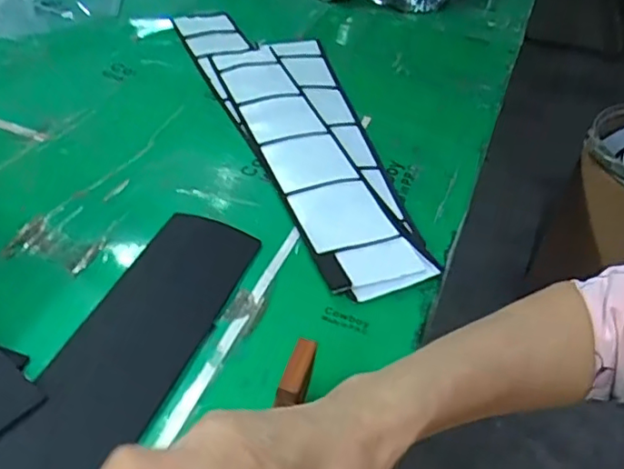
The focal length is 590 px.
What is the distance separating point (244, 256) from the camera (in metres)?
0.58

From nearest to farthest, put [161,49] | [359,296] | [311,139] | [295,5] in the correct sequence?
[359,296]
[311,139]
[161,49]
[295,5]

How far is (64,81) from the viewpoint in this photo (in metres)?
0.79

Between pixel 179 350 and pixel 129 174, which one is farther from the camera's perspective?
pixel 129 174

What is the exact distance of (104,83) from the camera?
2.651ft

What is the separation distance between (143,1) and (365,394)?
0.92 meters

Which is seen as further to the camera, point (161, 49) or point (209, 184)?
point (161, 49)

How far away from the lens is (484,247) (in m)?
1.71

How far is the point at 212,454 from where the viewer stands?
21.2 centimetres

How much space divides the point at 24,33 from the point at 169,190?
1.497 feet

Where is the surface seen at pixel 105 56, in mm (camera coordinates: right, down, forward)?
(-295, -254, 848)

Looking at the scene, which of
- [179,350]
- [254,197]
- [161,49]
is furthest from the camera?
[161,49]

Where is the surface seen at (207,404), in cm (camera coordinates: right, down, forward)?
(-8.0, 13.1, 45.5)

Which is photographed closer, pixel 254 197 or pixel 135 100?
pixel 254 197

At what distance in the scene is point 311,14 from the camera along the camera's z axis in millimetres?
1168

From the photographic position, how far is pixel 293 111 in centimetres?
77.2

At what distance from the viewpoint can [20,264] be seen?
1.817ft

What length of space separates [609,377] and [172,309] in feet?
1.12

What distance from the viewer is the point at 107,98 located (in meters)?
0.77

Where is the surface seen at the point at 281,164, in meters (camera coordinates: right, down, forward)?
(-0.035, -0.079, 0.676)

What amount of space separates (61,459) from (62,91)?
52.6cm

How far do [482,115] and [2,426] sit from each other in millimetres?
693

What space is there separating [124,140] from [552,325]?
0.55 metres
